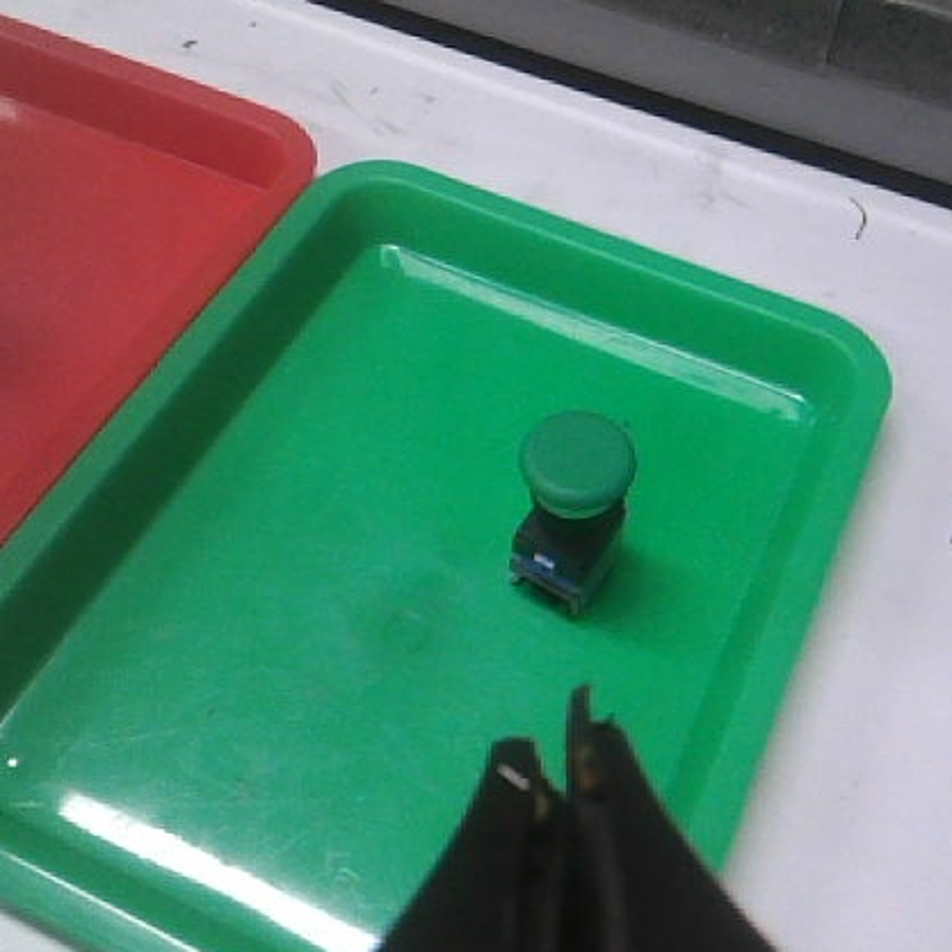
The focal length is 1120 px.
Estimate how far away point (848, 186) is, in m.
0.547
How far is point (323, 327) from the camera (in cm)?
47.7
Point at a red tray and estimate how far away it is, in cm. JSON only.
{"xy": [74, 192], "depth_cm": 51.1}
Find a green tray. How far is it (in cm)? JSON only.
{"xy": [195, 729], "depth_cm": 37.8}
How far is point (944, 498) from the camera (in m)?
0.450
